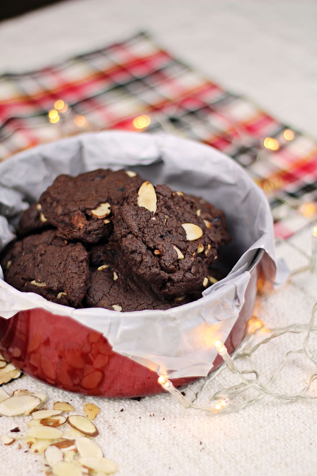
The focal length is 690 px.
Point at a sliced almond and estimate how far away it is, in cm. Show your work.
Position in the image: (45, 432)
Edges: (28, 431), (62, 433)
Size in pixels = sqrt((62 - 28)^2 + (433 - 431)^2) = 34 px
True size: about 1.9 cm
Distance = focal length * true size / size in pixels = 690 * 1.9 / 34 = 38.6 cm
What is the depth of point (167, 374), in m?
0.384
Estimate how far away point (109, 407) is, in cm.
40.2
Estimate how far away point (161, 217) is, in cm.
39.9
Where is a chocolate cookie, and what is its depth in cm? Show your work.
Position in the image: (166, 240)
Edges: (130, 187), (201, 290)
Size in pixels = sqrt((201 - 130)^2 + (290 - 187)^2) = 125 px
True size: about 7.1 cm
Distance = focal length * true size / size in pixels = 690 * 7.1 / 125 = 39.2 cm
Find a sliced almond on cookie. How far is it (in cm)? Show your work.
Position in the image: (147, 196)
Edges: (144, 182), (150, 211)
Size in pixels = sqrt((150 - 144)^2 + (211 - 182)^2) = 30 px
True size: about 1.7 cm
Distance = focal length * true size / size in pixels = 690 * 1.7 / 30 = 39.1 cm
